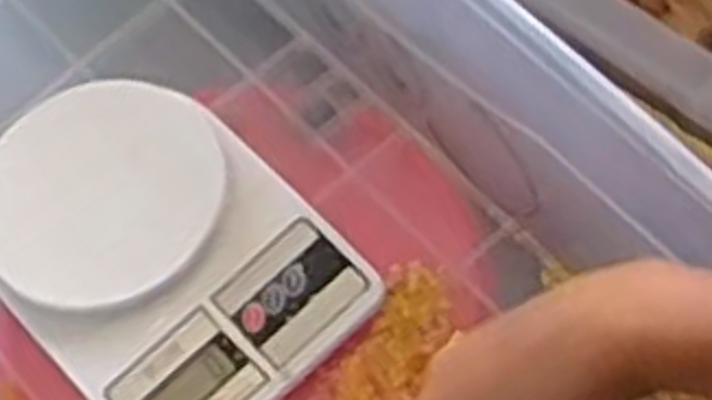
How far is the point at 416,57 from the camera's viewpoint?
695mm

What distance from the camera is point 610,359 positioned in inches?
16.58

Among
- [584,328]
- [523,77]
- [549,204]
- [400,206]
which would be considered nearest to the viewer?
[584,328]

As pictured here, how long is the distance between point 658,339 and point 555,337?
0.111ft

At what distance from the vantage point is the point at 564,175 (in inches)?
25.07

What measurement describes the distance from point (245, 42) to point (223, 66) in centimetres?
2.4

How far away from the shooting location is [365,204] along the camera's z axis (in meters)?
0.763

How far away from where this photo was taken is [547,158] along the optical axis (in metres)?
0.644

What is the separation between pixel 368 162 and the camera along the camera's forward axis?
2.537ft

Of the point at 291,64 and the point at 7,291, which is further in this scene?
the point at 291,64

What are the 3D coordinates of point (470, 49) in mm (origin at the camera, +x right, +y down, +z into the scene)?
(54, -71, 620)

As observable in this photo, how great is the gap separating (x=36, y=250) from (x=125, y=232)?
0.159ft

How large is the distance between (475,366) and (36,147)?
1.239ft

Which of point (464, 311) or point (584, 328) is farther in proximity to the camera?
point (464, 311)

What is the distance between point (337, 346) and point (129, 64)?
0.238 m

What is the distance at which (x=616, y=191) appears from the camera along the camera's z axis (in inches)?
23.46

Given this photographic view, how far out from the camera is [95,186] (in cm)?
73.6

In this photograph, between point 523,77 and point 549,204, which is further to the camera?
point 549,204

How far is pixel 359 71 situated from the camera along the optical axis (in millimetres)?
783

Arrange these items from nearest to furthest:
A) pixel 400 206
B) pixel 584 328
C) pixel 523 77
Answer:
pixel 584 328 < pixel 523 77 < pixel 400 206

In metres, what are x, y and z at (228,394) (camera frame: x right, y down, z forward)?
(-0.066, 0.101, 0.696)

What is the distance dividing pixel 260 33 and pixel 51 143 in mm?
154

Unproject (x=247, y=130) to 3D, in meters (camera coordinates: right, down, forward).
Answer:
(-0.063, -0.041, 0.781)
